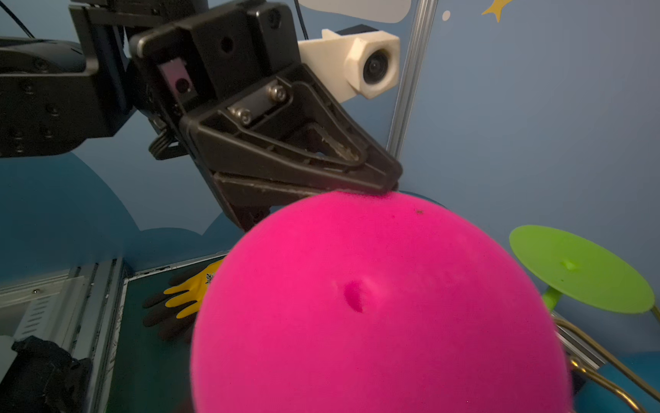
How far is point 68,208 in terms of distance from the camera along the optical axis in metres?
0.50

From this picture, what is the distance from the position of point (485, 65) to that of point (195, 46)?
0.65m

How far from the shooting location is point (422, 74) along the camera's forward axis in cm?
69.8

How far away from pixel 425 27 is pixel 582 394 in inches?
27.91

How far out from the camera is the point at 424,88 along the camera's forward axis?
2.296 ft

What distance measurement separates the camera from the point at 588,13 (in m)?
0.41

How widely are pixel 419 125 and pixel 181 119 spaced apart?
0.73 meters

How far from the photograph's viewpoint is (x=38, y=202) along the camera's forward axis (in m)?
0.47

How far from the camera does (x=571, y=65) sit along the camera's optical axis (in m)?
0.44

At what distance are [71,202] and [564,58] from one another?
955mm

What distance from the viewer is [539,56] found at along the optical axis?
18.56 inches

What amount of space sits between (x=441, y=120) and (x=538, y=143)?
0.22m

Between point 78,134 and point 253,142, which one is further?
point 78,134

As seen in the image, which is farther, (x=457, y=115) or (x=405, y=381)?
(x=457, y=115)

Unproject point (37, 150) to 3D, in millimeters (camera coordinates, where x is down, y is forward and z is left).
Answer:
(-29, 134, 163)

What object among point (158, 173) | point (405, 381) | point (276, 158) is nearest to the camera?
point (405, 381)

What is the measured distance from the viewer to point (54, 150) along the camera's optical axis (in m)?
0.14

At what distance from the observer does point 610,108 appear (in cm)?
41.1

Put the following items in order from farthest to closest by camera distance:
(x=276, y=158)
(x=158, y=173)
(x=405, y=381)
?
(x=158, y=173) > (x=276, y=158) > (x=405, y=381)

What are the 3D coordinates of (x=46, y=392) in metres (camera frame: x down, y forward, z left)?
(0.197, 0.301, 0.327)

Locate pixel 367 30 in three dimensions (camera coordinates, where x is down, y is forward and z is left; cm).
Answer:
(-8.7, 13.0, -2.0)

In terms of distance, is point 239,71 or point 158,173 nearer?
point 239,71

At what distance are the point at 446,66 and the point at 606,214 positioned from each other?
1.378 ft
